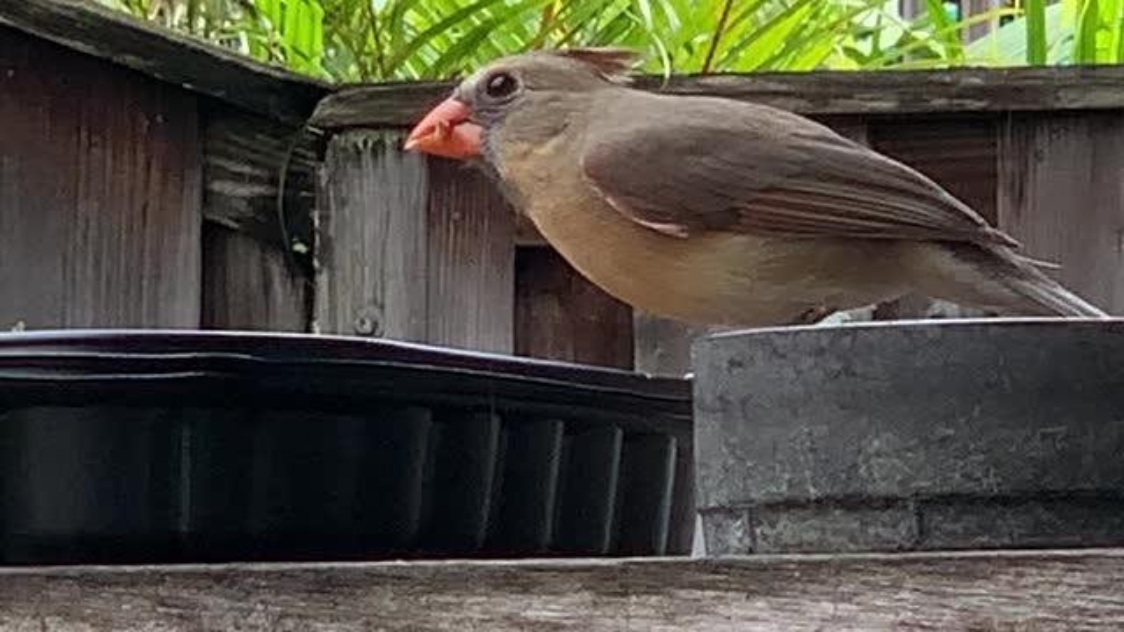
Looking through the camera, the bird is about 984 millimeters away.
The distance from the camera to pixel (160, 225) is 937 millimeters.
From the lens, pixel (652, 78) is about 976 millimeters away.
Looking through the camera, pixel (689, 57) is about 989 millimeters away.
